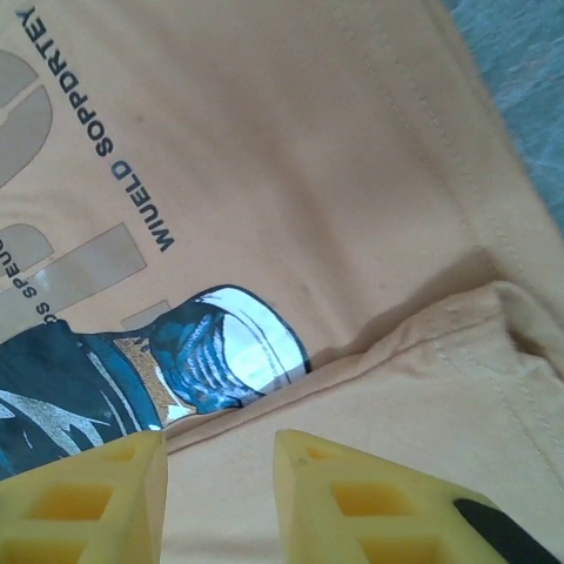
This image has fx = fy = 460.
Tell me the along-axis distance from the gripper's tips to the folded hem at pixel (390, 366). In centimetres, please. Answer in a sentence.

The forward distance from the fingertips along the gripper's axis to the folded hem at pixel (390, 366) is 5.0 centimetres.

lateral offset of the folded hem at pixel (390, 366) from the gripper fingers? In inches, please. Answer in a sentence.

The horizontal offset in the image from the tool tip to the folded hem at pixel (390, 366) is 2.1 inches to the right.

